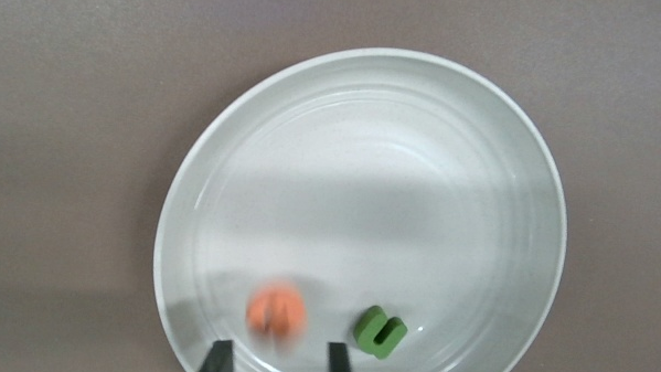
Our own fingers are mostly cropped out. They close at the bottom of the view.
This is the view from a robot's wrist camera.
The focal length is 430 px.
does the gripper need to shift right to line up with the round beige plate at pixel (484, 156)
Reply YES or NO.
Answer: YES
What is the forward (approach-axis) distance from the jaw tips to the round beige plate at pixel (484, 156)? [m]
Answer: 0.053 m or so.
Tell me whether the round beige plate at pixel (484, 156) is above or below the gripper axis in the wrist view, and how far. [m]
Answer: Should be 0.082 m up.
